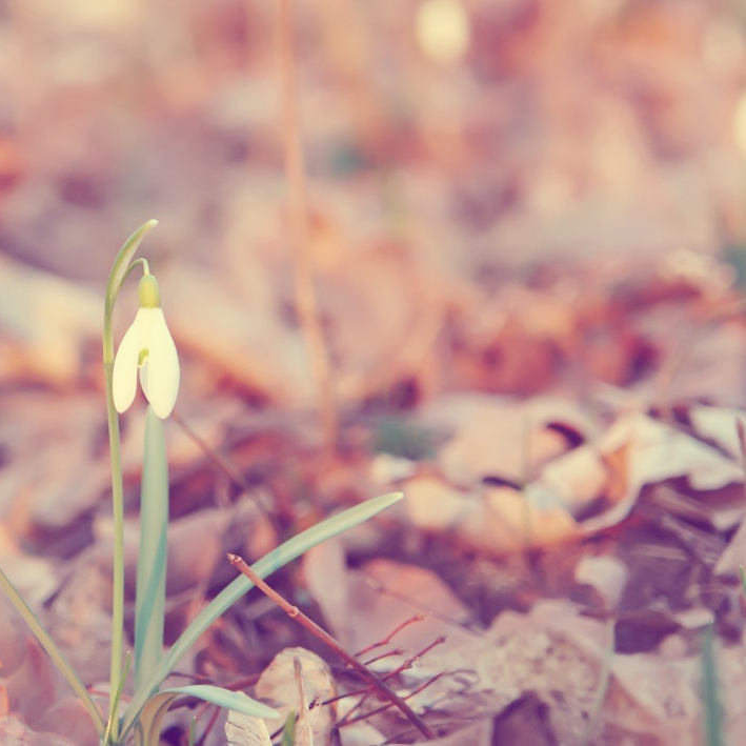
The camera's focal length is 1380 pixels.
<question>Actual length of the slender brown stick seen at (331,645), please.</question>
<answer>Somewhere around 2.5 in.</answer>
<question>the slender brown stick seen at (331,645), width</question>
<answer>Close to 0.1 in.</answer>
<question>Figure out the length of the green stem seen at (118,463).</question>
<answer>Maybe 4.9 in.</answer>
